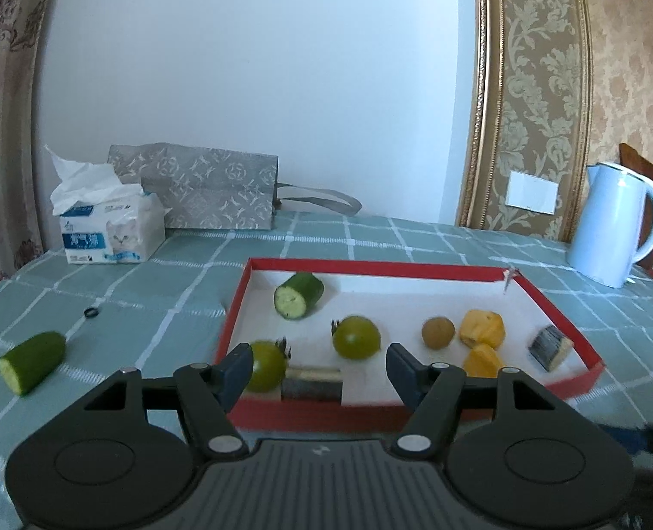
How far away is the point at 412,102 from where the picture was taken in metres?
0.699

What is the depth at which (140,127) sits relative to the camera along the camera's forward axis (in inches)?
26.89

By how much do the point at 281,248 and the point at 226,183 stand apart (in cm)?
14.0

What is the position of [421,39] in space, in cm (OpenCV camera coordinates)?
(23.7, -56.3, 63.2)

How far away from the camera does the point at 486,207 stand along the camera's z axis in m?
0.710

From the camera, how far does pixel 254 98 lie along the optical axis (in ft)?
2.240

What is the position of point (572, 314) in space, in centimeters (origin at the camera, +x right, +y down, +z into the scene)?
(33.2, 6.4, 33.7)

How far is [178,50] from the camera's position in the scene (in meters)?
0.614

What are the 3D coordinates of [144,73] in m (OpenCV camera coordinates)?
(-0.468, -0.502, 0.627)

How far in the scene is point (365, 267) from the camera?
34.1 centimetres

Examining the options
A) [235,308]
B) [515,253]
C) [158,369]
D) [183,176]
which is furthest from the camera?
[515,253]

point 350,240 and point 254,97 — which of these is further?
point 254,97

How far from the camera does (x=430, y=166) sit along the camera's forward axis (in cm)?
76.2

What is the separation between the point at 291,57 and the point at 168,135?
36.2 cm

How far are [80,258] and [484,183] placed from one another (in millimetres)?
802

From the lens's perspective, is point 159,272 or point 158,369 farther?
point 159,272

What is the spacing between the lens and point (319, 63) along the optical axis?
2.153 feet

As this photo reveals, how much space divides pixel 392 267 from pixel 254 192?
0.255 m

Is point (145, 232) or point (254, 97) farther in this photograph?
point (254, 97)

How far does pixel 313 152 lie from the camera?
2.432 ft

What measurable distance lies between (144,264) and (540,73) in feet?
3.098

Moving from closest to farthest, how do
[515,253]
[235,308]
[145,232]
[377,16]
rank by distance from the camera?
[235,308] < [145,232] < [515,253] < [377,16]

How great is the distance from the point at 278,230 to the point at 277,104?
38.2cm
